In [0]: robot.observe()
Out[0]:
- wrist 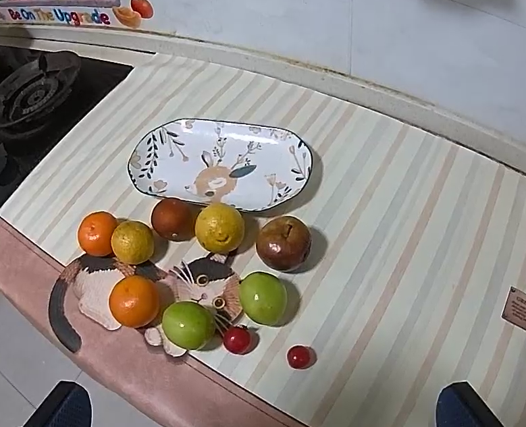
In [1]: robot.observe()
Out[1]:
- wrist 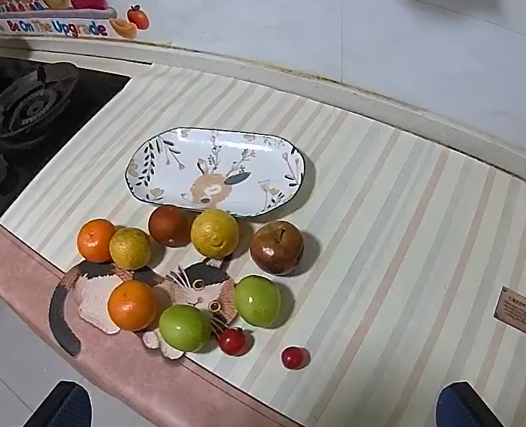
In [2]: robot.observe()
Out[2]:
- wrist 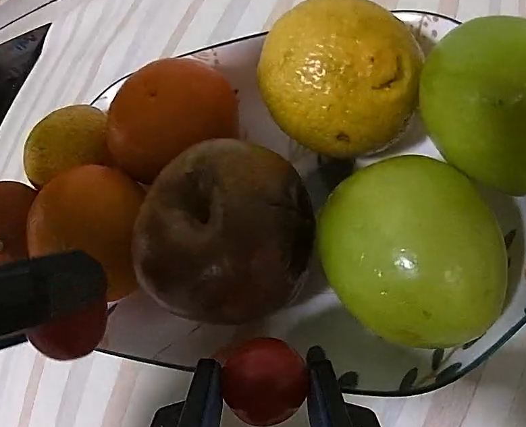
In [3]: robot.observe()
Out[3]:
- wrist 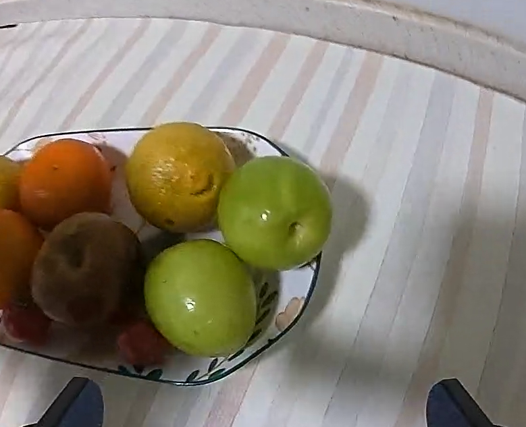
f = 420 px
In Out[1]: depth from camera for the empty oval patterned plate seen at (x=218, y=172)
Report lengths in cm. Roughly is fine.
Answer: About 63 centimeters
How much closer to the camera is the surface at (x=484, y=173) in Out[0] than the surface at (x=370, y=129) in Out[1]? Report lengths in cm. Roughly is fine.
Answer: 9 centimeters
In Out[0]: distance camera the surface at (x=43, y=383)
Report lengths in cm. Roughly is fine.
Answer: About 123 centimeters
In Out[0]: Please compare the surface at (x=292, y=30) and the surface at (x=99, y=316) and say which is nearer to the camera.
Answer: The surface at (x=99, y=316)
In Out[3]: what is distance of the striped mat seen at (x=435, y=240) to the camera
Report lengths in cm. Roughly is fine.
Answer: About 24 centimeters
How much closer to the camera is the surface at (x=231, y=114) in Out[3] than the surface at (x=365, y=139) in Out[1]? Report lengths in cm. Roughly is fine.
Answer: 34 centimeters
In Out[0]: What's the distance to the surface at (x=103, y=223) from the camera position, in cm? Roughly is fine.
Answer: About 53 centimeters
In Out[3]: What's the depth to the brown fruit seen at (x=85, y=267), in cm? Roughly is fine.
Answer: About 19 centimeters
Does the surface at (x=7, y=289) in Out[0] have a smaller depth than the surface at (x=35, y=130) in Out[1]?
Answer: Yep
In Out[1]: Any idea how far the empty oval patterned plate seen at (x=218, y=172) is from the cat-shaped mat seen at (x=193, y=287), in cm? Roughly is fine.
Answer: About 19 centimeters
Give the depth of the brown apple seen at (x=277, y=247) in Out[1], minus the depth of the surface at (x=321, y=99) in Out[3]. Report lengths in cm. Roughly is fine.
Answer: 19 centimeters
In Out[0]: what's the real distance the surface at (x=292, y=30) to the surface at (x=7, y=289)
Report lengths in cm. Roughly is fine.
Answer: About 61 centimeters
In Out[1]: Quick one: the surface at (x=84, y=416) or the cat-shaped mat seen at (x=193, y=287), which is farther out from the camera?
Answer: The cat-shaped mat seen at (x=193, y=287)
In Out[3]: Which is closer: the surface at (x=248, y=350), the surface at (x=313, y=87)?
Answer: The surface at (x=248, y=350)
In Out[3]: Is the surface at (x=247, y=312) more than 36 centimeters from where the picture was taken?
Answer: Nope
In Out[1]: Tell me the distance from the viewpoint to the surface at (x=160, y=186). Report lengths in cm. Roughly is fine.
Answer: About 63 centimeters
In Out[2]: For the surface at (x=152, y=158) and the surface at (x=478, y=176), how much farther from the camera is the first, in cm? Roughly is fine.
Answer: About 6 centimeters
